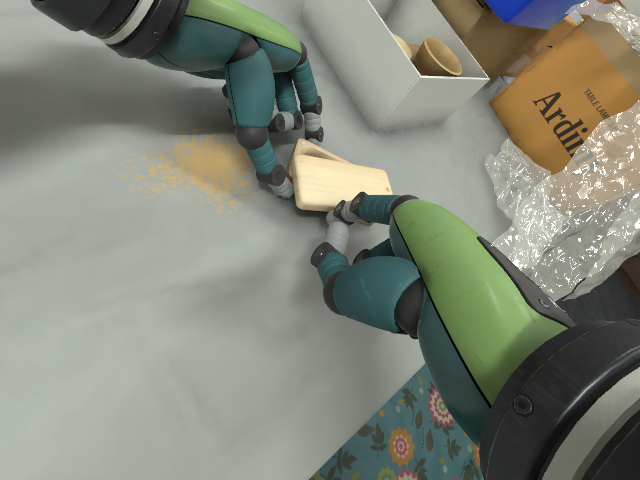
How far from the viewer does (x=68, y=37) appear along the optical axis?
214 mm

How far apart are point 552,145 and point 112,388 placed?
67.6 cm

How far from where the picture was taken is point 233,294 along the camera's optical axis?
7.57 inches

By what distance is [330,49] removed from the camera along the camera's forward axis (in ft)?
1.159

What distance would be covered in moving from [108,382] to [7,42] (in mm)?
244

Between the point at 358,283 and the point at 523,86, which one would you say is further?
the point at 523,86

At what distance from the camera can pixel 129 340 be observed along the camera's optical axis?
15.7cm

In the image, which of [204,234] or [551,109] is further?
[551,109]

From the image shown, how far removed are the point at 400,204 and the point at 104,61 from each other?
26.0 centimetres

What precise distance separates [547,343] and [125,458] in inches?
7.43

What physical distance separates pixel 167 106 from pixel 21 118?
0.090 m

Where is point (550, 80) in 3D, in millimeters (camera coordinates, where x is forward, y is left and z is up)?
(478, -402, 278)

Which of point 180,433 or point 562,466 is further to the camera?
point 180,433

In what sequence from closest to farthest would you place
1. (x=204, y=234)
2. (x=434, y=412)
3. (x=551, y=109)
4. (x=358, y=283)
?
(x=358, y=283), (x=204, y=234), (x=551, y=109), (x=434, y=412)

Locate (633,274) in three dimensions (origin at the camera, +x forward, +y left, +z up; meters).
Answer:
(2.310, -2.643, -0.291)

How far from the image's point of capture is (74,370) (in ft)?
0.467

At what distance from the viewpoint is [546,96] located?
0.486 m

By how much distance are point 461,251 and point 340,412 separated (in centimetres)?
15.9

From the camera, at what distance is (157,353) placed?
160 mm

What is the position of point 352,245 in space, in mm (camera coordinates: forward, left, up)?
(257, -31, -5)

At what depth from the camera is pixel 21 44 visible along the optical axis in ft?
0.642

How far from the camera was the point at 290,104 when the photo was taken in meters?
0.234

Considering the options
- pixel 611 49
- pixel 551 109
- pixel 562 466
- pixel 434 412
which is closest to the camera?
pixel 562 466
